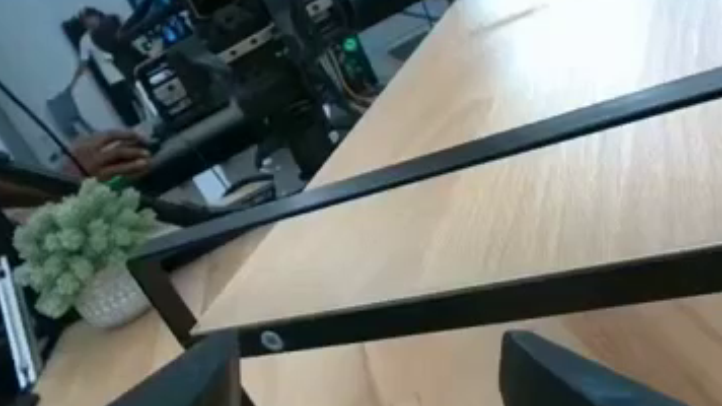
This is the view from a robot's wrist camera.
Prompt: the depth at the spot at x=467, y=82?
Response: I'd say 32.9 centimeters.

Prompt: the depth at the spot at x=270, y=110?
Response: I'd say 70.4 centimeters.

Prompt: the depth at the spot at x=643, y=51?
Response: I'd say 25.7 centimeters.

Prompt: the depth at the spot at x=47, y=366?
Response: I'd say 66.2 centimeters.

Prompt: the depth at the spot at x=662, y=216?
Response: I'd say 15.7 centimeters.

Prompt: the depth at the spot at x=437, y=256?
Response: I'd say 18.7 centimeters.

Prompt: The spot at x=323, y=311 is how far from the camera?
Response: Depth: 18.7 centimeters.

